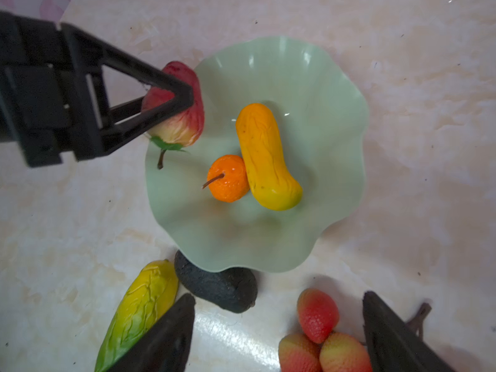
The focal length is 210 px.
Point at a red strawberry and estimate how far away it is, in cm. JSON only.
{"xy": [189, 126], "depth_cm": 18.3}
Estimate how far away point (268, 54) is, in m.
0.230
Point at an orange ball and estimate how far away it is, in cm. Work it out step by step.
Pixel: (228, 177)
Edge pixels: (213, 196), (244, 161)
Apparent size = √((244 - 213)² + (196 - 161)²) = 47 px
True size ≈ 4.8 cm
Depth = focal length × true size / apparent size = 210 × 4.8 / 47 = 21.4 cm
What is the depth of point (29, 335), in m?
0.279
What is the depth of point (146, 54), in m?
0.359
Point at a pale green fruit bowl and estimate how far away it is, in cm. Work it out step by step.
Pixel: (336, 93)
Edge pixels: (173, 241), (341, 70)
Apparent size = √((341 - 173)² + (241 - 70)²) = 240 px
True size ≈ 21.1 cm
Depth = focal length × true size / apparent size = 210 × 21.1 / 240 = 18.5 cm
